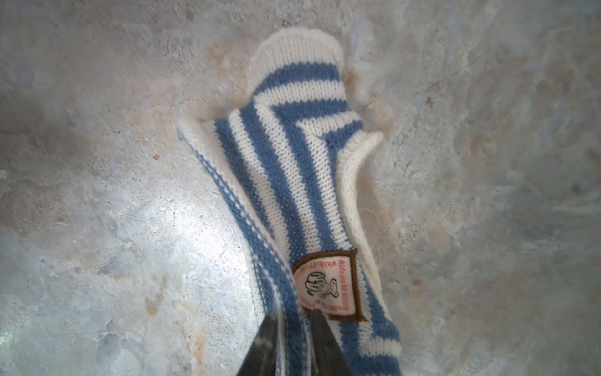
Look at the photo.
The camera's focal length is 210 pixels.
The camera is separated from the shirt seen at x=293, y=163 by 11.3cm.
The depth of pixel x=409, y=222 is 12.4cm.
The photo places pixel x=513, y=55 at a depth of 11.1cm.
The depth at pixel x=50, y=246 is 14.9cm.
